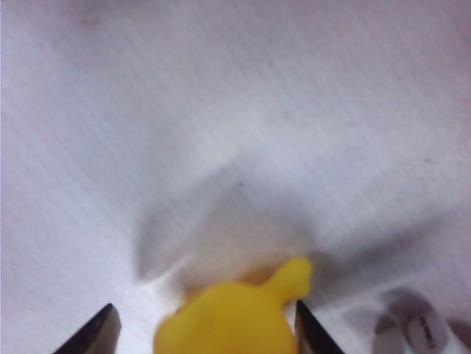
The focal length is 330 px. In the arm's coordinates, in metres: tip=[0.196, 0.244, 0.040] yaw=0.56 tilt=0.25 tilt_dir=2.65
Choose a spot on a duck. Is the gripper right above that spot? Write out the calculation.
Duck: at (232, 321)
Going straight down, the gripper lands at: (208, 306)
Offset right in the image ≈ 0.008 m
Offset up in the image ≈ 0.005 m, ignoring height (the point only appears below the landing spot because of the viewpoint)
Image right, in the arm's axes = (cos(yaw), sin(yaw)) = (cos(0.56), sin(0.56)) = (0.847, 0.531)
Image up, in the arm's axes = (-sin(yaw), cos(yaw)) = (-0.531, 0.847)
Move = offset right × image right + offset up × image up = 0.008 × (0.847, 0.531) + 0.005 × (-0.531, 0.847) = (0.004, 0.008) m
Goal = tip + move = (0.196, 0.244) + (0.004, 0.008) = (0.200, 0.252) m
Distance to move = √(0.004² + 0.008²) = 0.009 m
Lined up (within 0.02 m)? 0.009 < 0.02, so yes
